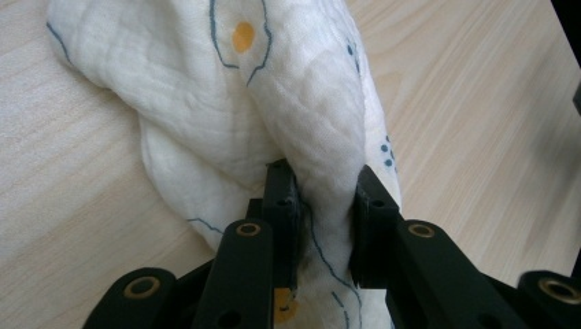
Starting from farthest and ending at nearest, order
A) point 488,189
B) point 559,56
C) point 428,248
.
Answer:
point 559,56, point 488,189, point 428,248

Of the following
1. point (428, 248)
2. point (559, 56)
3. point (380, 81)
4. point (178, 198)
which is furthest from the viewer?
point (559, 56)

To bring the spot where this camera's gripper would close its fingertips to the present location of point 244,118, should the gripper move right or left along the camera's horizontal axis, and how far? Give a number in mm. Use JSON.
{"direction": "left", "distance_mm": 22}

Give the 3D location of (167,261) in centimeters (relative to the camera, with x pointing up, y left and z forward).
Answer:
(-3.6, 4.6, 11.1)

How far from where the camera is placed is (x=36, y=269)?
94 mm

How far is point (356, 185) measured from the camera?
8.5cm

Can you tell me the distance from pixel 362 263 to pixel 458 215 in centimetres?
14.4

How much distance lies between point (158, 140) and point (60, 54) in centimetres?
3.7

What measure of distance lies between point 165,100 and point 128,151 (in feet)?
0.14

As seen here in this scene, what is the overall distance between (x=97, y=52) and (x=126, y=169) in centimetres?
4.6

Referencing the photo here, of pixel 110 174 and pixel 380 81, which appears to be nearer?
pixel 110 174

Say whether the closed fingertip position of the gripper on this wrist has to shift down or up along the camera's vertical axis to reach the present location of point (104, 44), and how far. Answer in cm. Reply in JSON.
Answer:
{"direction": "up", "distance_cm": 3.8}

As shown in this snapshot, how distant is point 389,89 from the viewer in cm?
17.3

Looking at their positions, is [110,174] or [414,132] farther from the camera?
[414,132]

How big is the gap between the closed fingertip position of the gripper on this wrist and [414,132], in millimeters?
96

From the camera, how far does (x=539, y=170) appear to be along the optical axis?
0.24 meters

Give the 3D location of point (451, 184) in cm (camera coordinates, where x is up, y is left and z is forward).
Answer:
(-1.3, -10.3, 19.0)

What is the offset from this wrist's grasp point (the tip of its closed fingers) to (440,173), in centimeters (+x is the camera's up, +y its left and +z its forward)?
(0.2, -8.5, 7.3)

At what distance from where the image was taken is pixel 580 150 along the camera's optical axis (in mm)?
280

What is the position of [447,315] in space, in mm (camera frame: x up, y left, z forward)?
(-24, -25, 47)

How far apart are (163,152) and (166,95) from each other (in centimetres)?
1.7

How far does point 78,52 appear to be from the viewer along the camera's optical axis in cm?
7.4

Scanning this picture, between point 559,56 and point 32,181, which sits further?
point 559,56

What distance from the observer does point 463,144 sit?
0.657 ft

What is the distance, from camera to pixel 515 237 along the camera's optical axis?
0.22m

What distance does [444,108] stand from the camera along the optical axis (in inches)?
7.64
